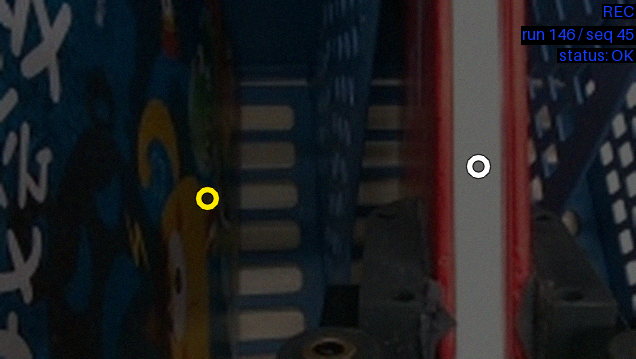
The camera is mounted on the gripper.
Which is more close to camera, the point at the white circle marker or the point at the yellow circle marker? The point at the white circle marker.
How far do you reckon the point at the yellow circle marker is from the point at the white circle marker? 188 mm.
